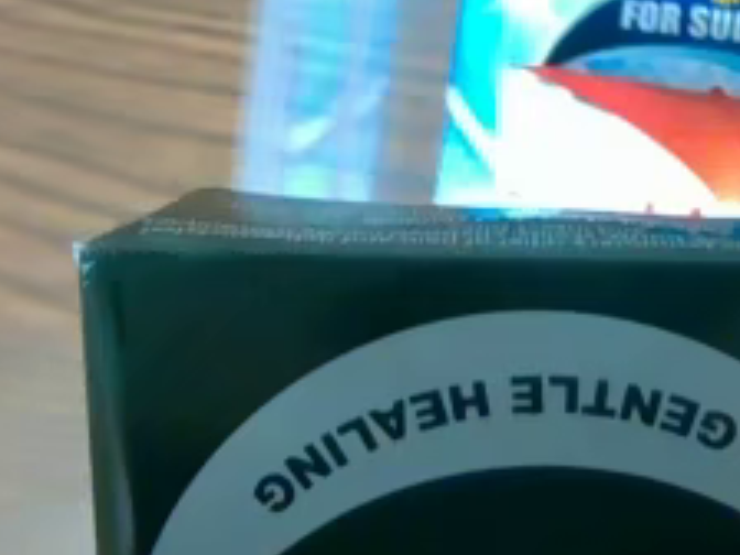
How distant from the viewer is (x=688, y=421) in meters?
0.07

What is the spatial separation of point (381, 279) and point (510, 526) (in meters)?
0.02

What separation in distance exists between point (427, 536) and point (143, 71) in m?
0.24

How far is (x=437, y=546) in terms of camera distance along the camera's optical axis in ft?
0.23

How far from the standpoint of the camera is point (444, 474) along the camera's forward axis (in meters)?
0.07

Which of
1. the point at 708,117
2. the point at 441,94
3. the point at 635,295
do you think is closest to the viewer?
the point at 635,295

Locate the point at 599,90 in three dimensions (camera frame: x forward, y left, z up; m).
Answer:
(0.196, -0.043, 0.035)

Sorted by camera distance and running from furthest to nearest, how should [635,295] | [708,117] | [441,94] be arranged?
[441,94] → [708,117] → [635,295]

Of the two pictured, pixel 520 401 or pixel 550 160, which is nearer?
pixel 520 401

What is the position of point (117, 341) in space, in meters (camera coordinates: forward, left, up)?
(0.070, 0.015, -0.004)

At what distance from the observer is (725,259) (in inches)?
2.53

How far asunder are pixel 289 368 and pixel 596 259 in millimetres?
20

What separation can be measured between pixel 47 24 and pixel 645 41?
0.16 metres

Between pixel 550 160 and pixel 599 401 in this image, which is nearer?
pixel 599 401

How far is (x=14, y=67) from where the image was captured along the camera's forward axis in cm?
29.8

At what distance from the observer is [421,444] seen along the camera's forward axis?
6.8 centimetres

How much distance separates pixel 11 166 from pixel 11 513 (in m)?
0.09

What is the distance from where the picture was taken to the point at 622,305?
65 millimetres

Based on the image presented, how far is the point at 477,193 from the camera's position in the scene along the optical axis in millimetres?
226

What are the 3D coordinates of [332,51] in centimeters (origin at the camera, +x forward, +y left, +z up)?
(27.1, 0.8, 5.6)

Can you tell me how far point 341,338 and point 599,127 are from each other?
139mm

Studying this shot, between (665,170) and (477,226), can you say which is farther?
(665,170)

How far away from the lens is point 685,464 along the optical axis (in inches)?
2.60
